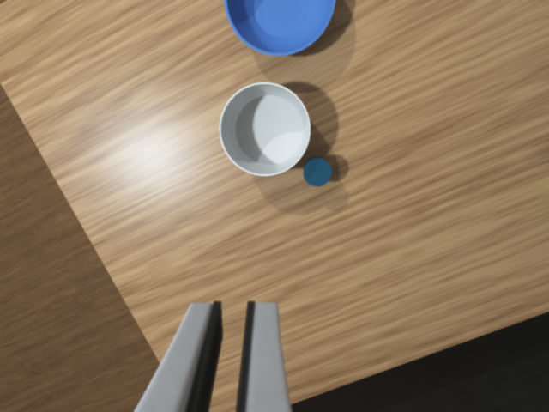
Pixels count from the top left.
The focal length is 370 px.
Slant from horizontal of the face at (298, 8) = 1°
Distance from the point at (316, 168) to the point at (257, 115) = 0.103 m
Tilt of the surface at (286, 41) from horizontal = 40°
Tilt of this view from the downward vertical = 12°
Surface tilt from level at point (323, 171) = 0°
